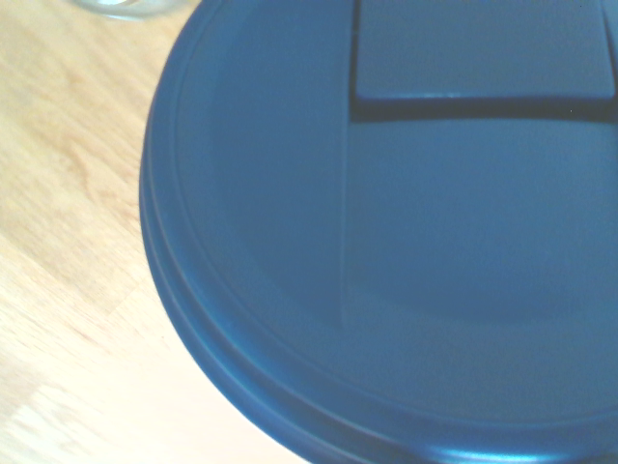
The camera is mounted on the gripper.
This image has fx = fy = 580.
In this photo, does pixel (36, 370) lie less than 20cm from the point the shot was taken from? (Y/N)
N
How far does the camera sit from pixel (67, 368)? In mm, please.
about 407mm
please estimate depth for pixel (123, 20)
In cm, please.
about 36.6cm
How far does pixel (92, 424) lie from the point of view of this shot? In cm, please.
about 42.1cm
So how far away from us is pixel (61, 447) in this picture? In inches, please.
about 16.4in
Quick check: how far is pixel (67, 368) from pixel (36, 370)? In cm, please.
about 1.9cm
